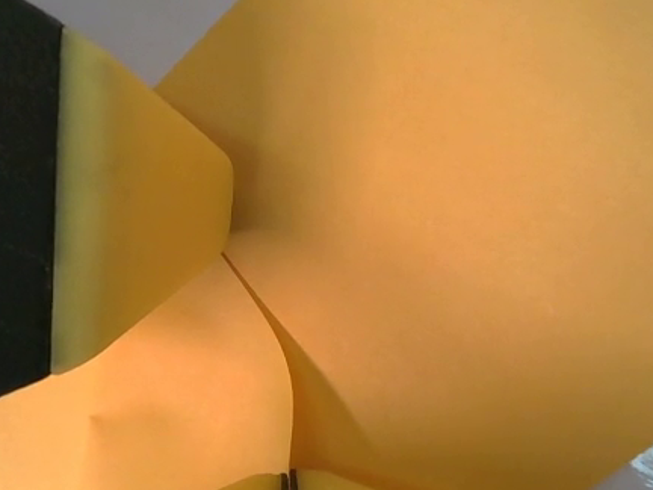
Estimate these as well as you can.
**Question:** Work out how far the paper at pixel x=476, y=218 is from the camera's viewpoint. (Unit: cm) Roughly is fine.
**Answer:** 9

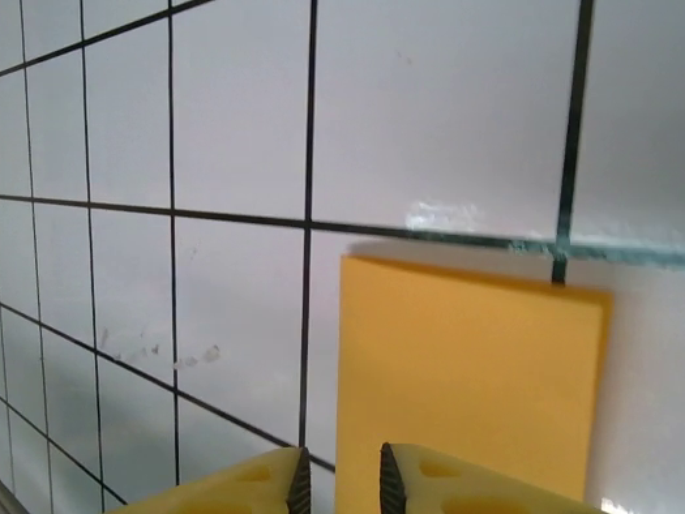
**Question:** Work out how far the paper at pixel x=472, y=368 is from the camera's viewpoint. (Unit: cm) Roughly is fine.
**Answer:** 16

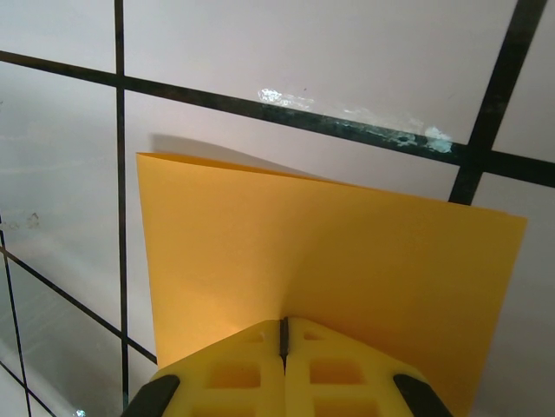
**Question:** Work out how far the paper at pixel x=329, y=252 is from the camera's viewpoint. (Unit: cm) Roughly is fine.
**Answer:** 8

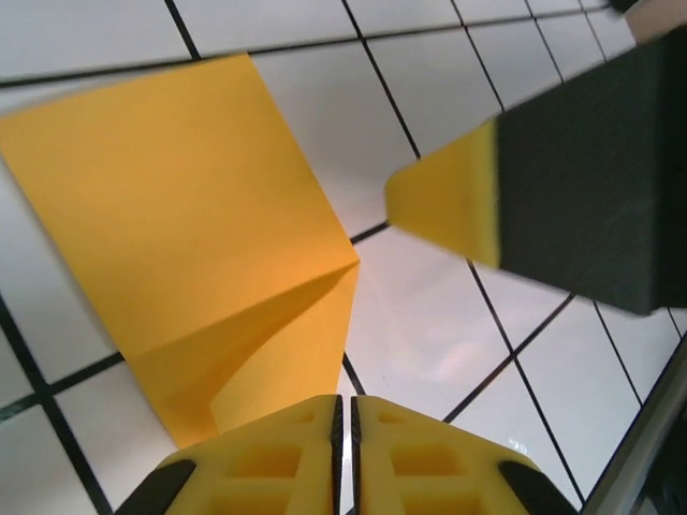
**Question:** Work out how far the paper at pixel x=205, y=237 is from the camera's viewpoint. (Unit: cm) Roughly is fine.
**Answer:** 17

